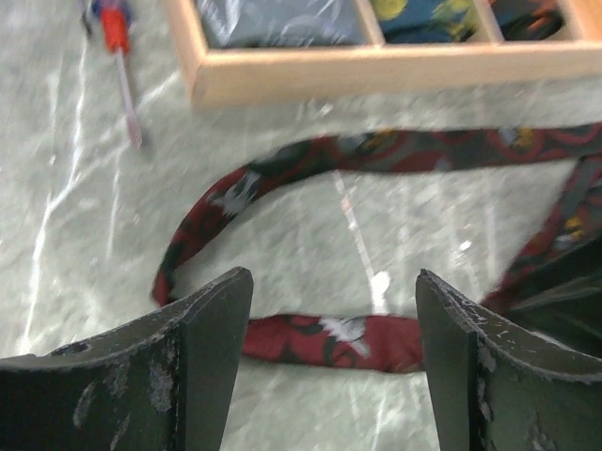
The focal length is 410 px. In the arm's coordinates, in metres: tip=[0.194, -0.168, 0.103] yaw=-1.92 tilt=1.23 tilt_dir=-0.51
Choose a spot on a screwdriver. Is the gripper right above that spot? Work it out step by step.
Screwdriver: at (116, 32)
Where the gripper would land: (268, 303)
Offset right in the picture ≈ -0.100 m
Offset up in the picture ≈ 0.142 m
Picture right, in the arm's axes = (cos(yaw), sin(yaw)) = (cos(-1.92), sin(-1.92)) = (-0.342, -0.940)
Picture up, in the arm's axes = (-sin(yaw), cos(yaw)) = (0.940, -0.342)
Move = offset right × picture right + offset up × picture up = -0.100 × (-0.342, -0.940) + 0.142 × (0.940, -0.342) = (0.168, 0.045) m
Goal = tip + move = (0.194, -0.168) + (0.168, 0.045) = (0.362, -0.123) m
Length of the move = √(0.168² + 0.045²) = 0.174 m
Lined up (within 0.02 m)? 0.174 ≥ 0.02, so no
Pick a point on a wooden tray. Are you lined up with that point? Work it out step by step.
Wooden tray: at (245, 75)
Where the gripper would land: (268, 303)
Offset right in the picture ≈ -0.030 m
Offset up in the picture ≈ 0.121 m
Picture right, in the arm's axes = (cos(yaw), sin(yaw)) = (cos(-1.92), sin(-1.92)) = (-0.342, -0.940)
Picture up, in the arm's axes = (-sin(yaw), cos(yaw)) = (0.940, -0.342)
Move = offset right × picture right + offset up × picture up = -0.030 × (-0.342, -0.940) + 0.121 × (0.940, -0.342) = (0.124, -0.013) m
Goal = tip + move = (0.194, -0.168) + (0.124, -0.013) = (0.318, -0.181) m
Length of the move = √(0.124² + (-0.013)²) = 0.125 m
Lined up (within 0.02 m)? 0.125 ≥ 0.02, so no
